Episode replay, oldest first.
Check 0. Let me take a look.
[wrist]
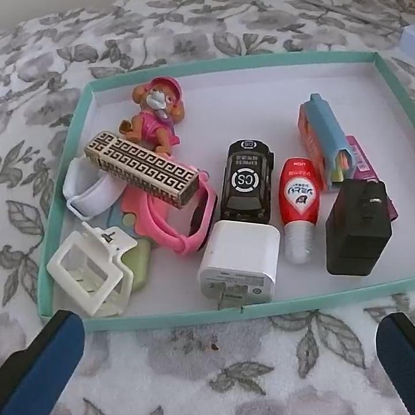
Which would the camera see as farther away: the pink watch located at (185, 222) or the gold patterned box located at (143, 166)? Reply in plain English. That's the pink watch.
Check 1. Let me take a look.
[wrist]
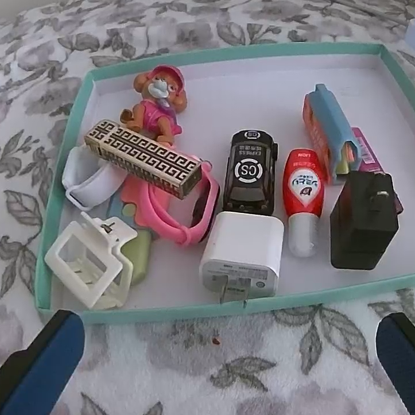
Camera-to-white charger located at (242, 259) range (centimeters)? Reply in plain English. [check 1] Its depth is about 17.9 cm.
